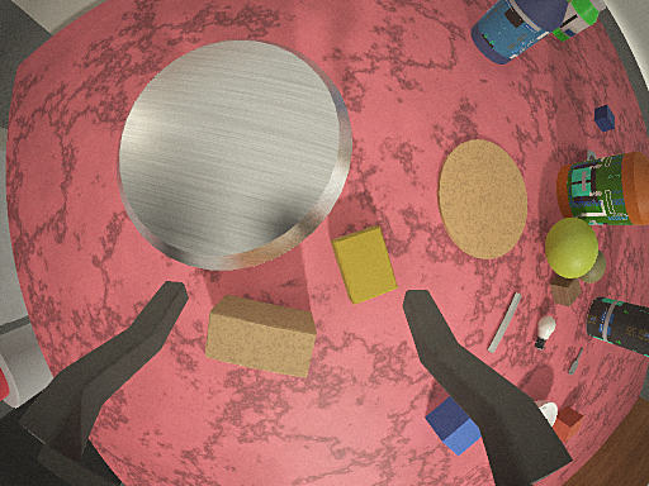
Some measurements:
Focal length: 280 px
gripper to the coaster near 482,199: go left or go right?
Answer: Right
Relative to the gripper's current aim, how far over and up or down is the can near 233,153?
Answer: Left by 0.9 centimetres, up by 5.8 centimetres
If the end effector wanted to touch the bulb near 544,330, how should it shift along each of its own axes?
Answer: Right by 22.9 centimetres, down by 10.4 centimetres, forward by 5.3 centimetres
sideways offset the box near 261,336 vs gripper
Answer: Left by 2.1 centimetres
Sideways, where's the ball near 571,247 compared to the fingertips?
Answer: Right by 22.0 centimetres
Still short of the coaster near 482,199 after the jaws advance 6 centimetres straight ahead?
Answer: Yes
What's the horizontal offset of the block near 364,263 from the tool tip in this view?
Answer: Right by 3.8 centimetres
